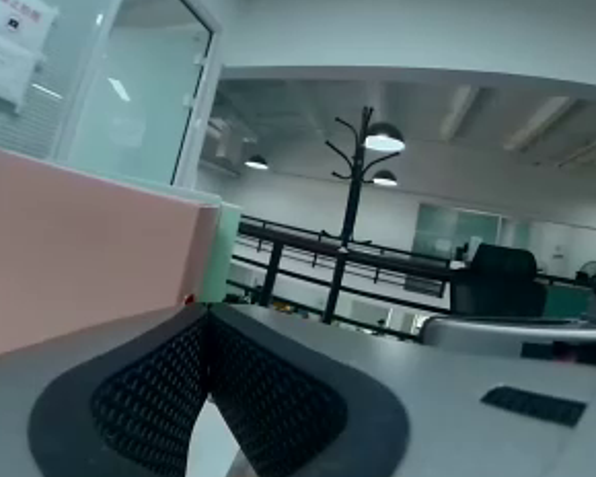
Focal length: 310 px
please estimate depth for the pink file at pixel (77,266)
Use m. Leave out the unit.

0.196

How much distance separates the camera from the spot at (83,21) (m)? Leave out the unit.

0.946

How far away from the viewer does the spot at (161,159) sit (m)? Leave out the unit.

1.908

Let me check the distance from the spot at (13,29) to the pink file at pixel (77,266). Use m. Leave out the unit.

1.269

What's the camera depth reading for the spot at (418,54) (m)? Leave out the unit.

1.805

